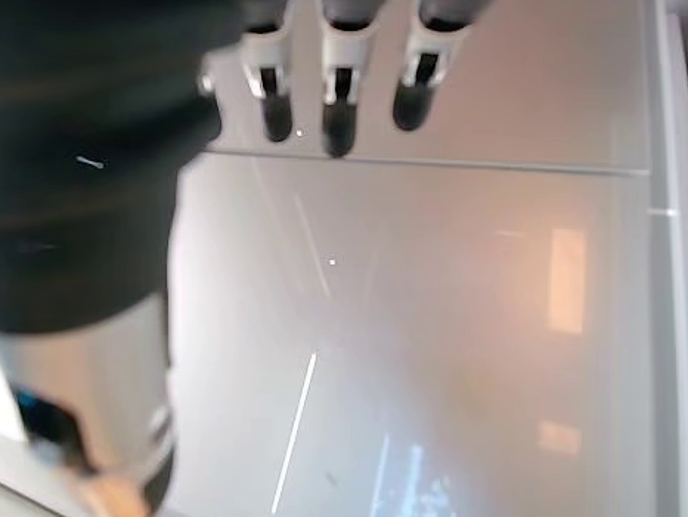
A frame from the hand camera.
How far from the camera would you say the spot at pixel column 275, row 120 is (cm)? 18.1 cm
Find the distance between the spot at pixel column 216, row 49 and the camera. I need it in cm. 6.4 cm
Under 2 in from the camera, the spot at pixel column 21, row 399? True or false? false
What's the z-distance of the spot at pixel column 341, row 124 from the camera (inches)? 7.2 in
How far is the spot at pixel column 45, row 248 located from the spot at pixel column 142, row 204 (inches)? 0.5 in
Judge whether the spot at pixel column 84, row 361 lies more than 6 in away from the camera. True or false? false
